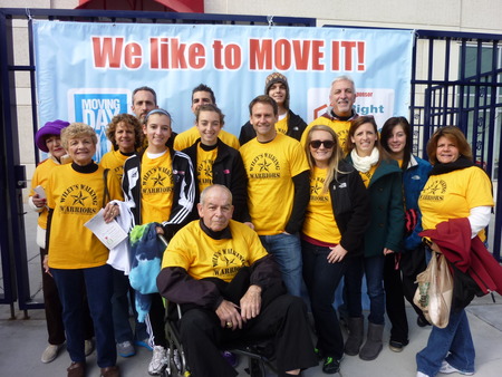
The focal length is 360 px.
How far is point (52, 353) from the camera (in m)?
2.51
